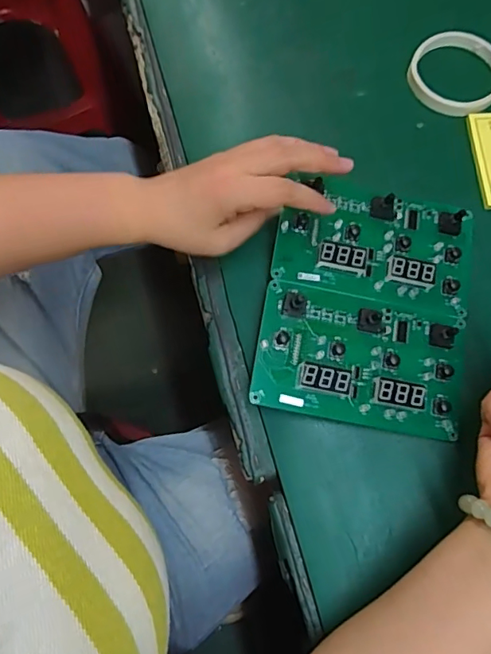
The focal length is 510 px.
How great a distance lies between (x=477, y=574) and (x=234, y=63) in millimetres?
477

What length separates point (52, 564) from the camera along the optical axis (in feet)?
0.751

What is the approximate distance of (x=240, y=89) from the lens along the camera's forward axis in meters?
0.488

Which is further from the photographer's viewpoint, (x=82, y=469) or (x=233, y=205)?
(x=233, y=205)

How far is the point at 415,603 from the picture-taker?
1.013 ft

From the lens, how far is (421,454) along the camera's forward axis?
397mm

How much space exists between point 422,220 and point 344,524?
0.261 m

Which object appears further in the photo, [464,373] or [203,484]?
[203,484]

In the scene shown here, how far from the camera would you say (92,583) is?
238 millimetres

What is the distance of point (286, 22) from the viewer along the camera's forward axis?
1.681 feet

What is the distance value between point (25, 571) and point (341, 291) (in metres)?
0.295

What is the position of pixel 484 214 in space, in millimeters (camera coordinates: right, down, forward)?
(214, -101, 453)

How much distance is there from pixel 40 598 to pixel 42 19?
3.373 feet

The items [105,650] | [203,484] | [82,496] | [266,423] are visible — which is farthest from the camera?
[203,484]

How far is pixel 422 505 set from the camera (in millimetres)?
387

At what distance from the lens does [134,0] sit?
52.0cm

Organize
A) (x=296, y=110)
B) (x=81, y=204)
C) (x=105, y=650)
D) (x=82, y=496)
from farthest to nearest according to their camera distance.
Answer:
(x=296, y=110), (x=81, y=204), (x=82, y=496), (x=105, y=650)

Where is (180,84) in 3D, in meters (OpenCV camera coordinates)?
(-0.063, -0.236, 0.494)

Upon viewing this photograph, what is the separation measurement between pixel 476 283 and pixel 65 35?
943 mm

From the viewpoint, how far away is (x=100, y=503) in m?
0.270

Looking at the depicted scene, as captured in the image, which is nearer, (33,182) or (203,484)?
(33,182)

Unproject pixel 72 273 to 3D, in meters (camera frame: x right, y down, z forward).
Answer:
(-0.209, -0.064, 0.614)

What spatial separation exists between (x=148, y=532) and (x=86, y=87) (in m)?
1.086
